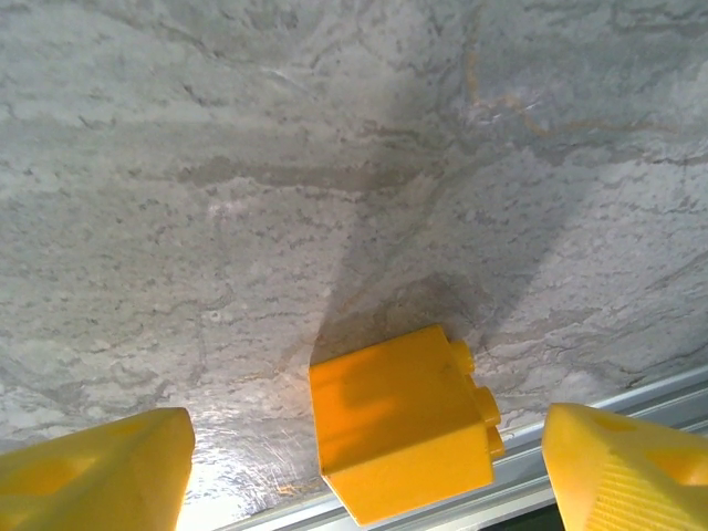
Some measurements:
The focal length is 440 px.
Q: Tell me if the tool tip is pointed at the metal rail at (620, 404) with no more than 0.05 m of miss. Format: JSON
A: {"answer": false}
